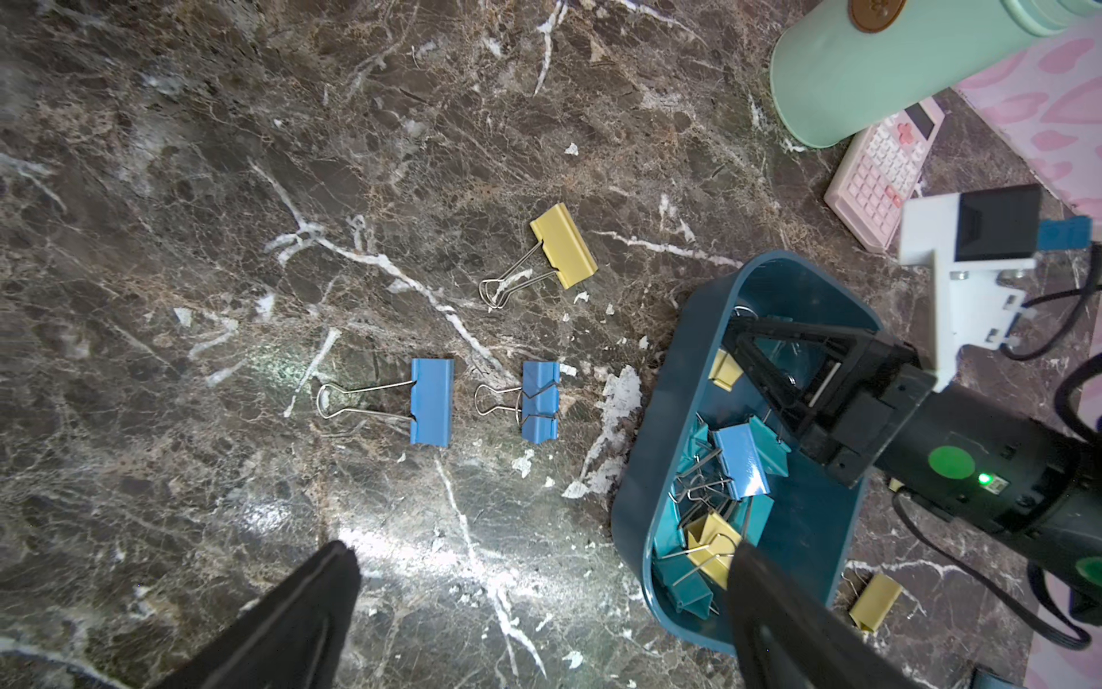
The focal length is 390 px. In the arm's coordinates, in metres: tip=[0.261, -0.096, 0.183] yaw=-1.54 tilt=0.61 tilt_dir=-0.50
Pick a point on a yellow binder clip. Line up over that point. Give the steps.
Yellow binder clip: at (560, 242)
Spot straight below the gripper: (451, 437)
Gap right in the picture ≈ 0.069 m
Gap up in the picture ≈ 0.124 m
Picture right, in the arm's axes = (cos(yaw), sin(yaw)) = (cos(-1.54), sin(-1.54)) = (0.031, -1.000)
Picture up, in the arm's axes = (-sin(yaw), cos(yaw)) = (1.000, 0.031)
Move = gap right * picture right + gap up * picture up = 0.069 * (0.031, -1.000) + 0.124 * (1.000, 0.031) = (0.126, -0.065) m
Goal = tip + move = (0.261, -0.096) + (0.126, -0.065) = (0.387, -0.161) m
Distance to move = sqrt(0.126^2 + (-0.065)^2) = 0.142 m
Lined up before the move (within 0.02 m)? 0.142 >= 0.02, so no
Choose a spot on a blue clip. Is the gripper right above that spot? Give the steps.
Blue clip: at (434, 371)
Spot straight below the gripper: (451, 437)
Gap right in the picture ≈ -0.014 m
Gap up in the picture ≈ 0.041 m
Picture right, in the arm's axes = (cos(yaw), sin(yaw)) = (cos(-1.54), sin(-1.54)) = (0.031, -1.000)
Picture up, in the arm's axes = (-sin(yaw), cos(yaw)) = (1.000, 0.031)
Move = gap right * picture right + gap up * picture up = -0.014 * (0.031, -1.000) + 0.041 * (1.000, 0.031) = (0.041, 0.015) m
Goal = tip + move = (0.261, -0.096) + (0.041, 0.015) = (0.302, -0.081) m
Distance to move = sqrt(0.041^2 + 0.015^2) = 0.044 m
Lined up (within 0.02 m)? 0.044 >= 0.02, so no
